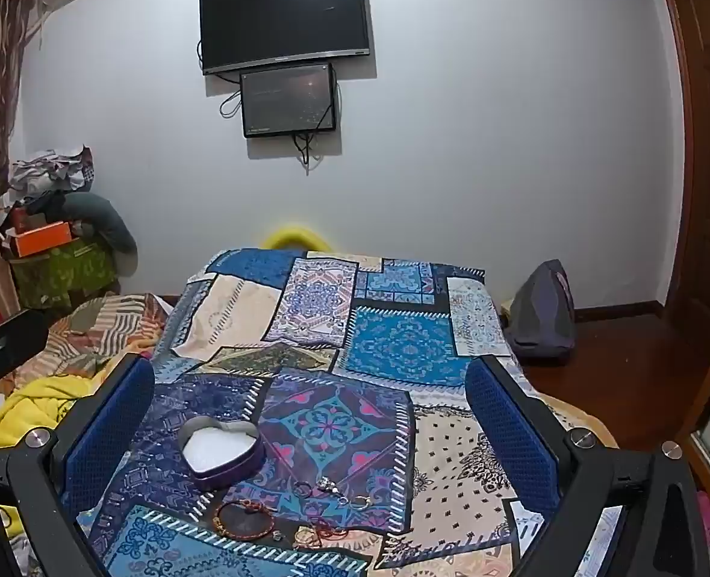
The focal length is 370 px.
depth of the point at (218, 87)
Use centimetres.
Approx. 139.6 centimetres.

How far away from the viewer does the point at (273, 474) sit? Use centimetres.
Approx. 38.3 centimetres.

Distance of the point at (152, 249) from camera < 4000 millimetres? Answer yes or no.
Yes.

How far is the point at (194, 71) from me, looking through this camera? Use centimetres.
Approx. 136.6 centimetres.

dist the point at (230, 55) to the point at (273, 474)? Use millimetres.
Approx. 1541 millimetres.

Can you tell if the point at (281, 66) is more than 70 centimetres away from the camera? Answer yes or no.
Yes.

